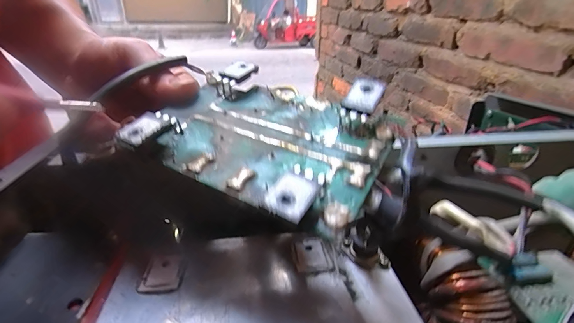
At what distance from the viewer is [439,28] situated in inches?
28.72

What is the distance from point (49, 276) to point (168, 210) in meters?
0.075

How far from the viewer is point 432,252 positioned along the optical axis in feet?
0.665

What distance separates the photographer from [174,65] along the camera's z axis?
0.201 meters

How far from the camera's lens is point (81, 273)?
5.97 inches

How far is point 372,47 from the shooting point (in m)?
1.039

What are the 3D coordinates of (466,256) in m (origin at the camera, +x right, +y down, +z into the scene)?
(0.108, 0.058, 0.185)

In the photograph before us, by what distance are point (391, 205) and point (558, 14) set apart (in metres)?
0.572

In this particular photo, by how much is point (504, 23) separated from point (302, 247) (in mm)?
636

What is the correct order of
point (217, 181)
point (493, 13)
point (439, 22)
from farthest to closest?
point (439, 22), point (493, 13), point (217, 181)

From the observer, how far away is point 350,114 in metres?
0.153

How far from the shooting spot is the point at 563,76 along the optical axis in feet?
1.602

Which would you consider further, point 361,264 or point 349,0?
point 349,0

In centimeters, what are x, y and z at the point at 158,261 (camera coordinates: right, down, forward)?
(-7.2, 5.6, 17.3)

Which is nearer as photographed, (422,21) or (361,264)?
(361,264)

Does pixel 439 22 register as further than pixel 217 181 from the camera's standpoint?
Yes

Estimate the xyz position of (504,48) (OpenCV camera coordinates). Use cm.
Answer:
(40.8, -21.3, 57.5)

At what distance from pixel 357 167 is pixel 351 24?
3.958ft

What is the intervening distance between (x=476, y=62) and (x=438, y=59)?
12.0 centimetres

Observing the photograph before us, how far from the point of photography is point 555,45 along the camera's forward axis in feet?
1.609

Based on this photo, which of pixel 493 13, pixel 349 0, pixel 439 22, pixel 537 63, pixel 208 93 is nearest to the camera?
pixel 208 93

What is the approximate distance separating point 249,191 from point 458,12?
2.472 ft

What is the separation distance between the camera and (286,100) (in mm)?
183
